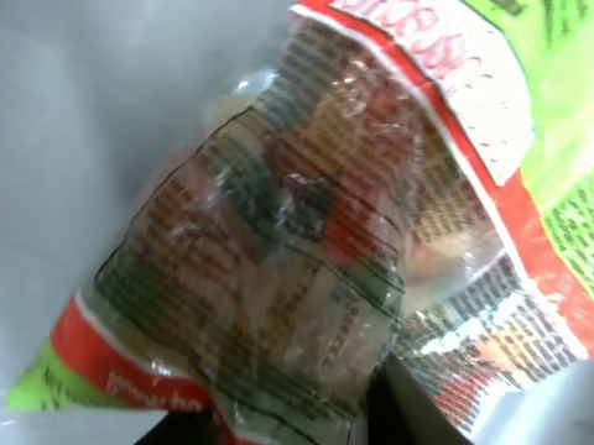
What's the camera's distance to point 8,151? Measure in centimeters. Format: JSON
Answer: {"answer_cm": 10.1}
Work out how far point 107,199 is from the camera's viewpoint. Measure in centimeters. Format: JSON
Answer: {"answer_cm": 10.9}
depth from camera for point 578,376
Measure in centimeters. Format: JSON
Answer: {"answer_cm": 12.4}
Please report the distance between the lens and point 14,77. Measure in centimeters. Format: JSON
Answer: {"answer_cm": 9.8}
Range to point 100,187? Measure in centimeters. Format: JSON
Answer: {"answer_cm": 10.8}
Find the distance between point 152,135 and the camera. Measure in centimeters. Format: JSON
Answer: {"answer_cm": 10.8}
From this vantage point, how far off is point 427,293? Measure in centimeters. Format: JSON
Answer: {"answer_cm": 10.1}
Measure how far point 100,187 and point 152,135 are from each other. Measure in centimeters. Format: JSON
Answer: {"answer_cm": 2.0}
